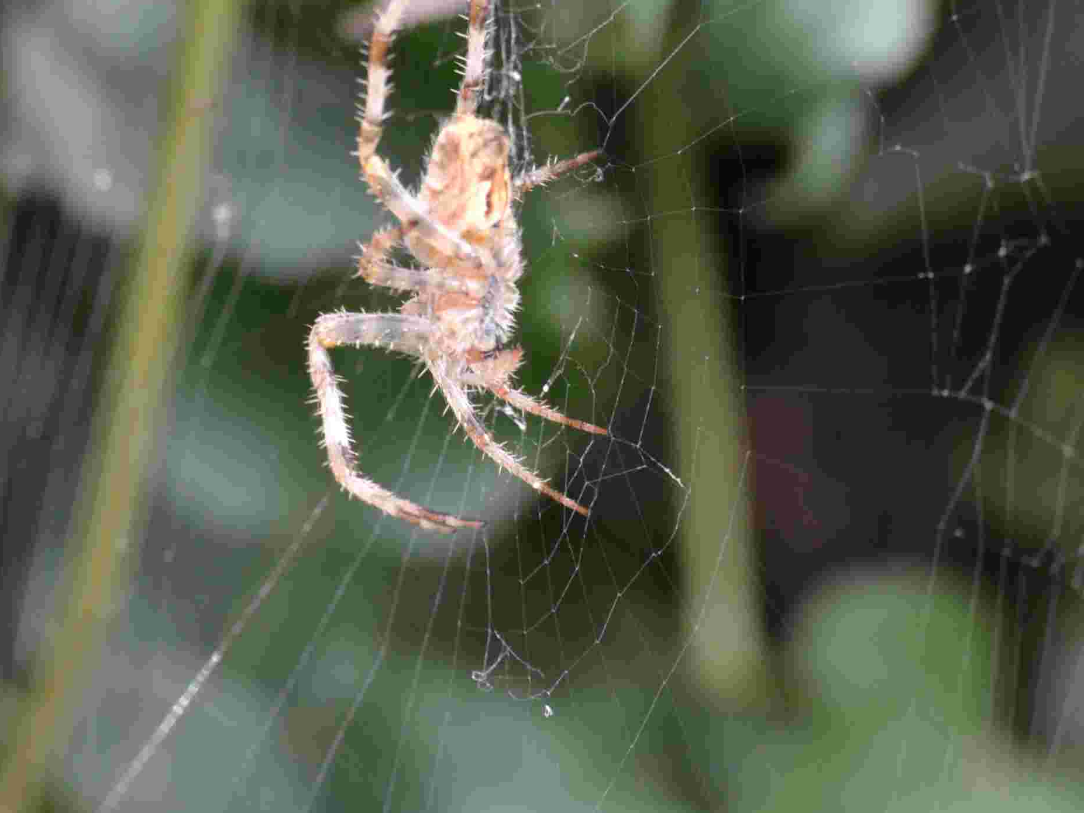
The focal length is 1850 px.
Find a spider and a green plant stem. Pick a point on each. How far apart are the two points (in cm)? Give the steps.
Spider: at (443, 251), depth ≈ 10.2 cm
Green plant stem: at (705, 407), depth ≈ 10.4 cm
Offset across the image ≈ 1.7 cm
Depth offset = 10.4 − 10.2 = 0.2 cm
Total distance = √(offset across the image² + depth offset²) = √(1.7² + 0.2²) = 1.7 cm
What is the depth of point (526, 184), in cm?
9.8
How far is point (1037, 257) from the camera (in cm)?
10.6
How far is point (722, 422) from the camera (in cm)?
10.5
